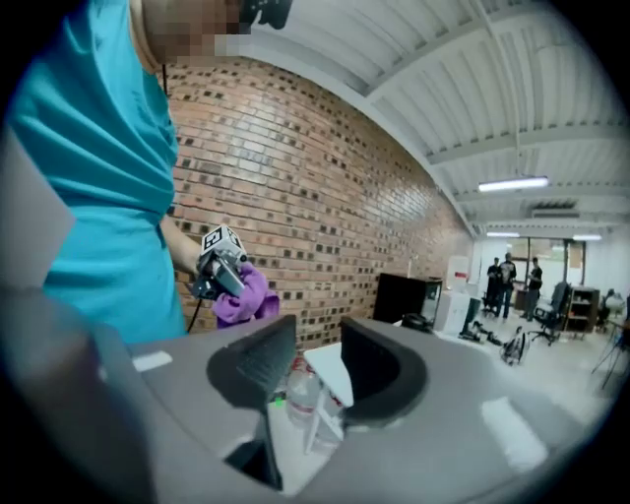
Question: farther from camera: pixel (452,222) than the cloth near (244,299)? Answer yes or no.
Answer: yes

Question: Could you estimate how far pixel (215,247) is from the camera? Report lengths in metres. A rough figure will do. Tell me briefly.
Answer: The distance from the camera to pixel (215,247) is 0.26 metres.

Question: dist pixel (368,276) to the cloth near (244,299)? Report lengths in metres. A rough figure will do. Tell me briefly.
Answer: As the crow flies, pixel (368,276) to the cloth near (244,299) is 1.08 metres.

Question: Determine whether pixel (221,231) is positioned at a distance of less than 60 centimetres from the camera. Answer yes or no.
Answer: yes

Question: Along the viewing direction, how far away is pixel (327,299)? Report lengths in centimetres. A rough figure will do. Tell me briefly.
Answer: From the lens, pixel (327,299) is about 96 centimetres away.

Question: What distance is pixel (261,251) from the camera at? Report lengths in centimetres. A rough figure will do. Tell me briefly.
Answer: Pixel (261,251) lies at roughly 75 centimetres from the camera.

